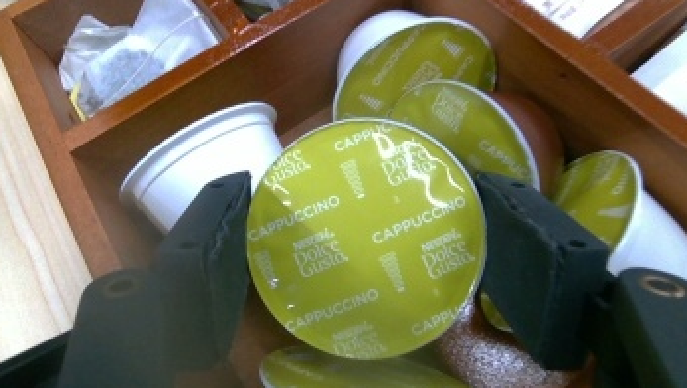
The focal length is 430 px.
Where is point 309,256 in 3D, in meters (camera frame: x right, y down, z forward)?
(-0.007, 0.012, 0.086)

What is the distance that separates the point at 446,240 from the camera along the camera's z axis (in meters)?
0.086

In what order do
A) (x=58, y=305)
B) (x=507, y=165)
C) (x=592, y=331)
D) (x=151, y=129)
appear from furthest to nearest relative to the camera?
(x=58, y=305), (x=151, y=129), (x=507, y=165), (x=592, y=331)

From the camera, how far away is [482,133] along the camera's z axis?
10.8 centimetres

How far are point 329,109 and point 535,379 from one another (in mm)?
112

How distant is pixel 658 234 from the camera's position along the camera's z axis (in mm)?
96

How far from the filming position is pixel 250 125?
0.389 feet

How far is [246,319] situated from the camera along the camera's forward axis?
0.436ft

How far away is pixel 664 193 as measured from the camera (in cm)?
10.9

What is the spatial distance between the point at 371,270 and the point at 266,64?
0.077m

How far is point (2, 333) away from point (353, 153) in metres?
0.143

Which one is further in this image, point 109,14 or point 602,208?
point 109,14

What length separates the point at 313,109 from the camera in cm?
16.3

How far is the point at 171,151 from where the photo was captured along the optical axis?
110 millimetres

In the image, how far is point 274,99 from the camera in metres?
0.145

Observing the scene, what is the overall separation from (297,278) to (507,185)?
0.047 metres

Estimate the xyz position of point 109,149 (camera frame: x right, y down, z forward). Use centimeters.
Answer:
(-6.5, -1.2, 11.7)

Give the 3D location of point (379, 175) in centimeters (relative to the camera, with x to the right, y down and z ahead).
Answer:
(0.7, -0.4, 8.6)

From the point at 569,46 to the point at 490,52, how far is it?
0.023 metres

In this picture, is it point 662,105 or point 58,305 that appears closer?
point 662,105

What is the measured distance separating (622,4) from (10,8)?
0.195 metres

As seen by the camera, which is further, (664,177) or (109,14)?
(109,14)

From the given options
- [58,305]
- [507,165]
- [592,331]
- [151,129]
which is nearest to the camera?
[592,331]
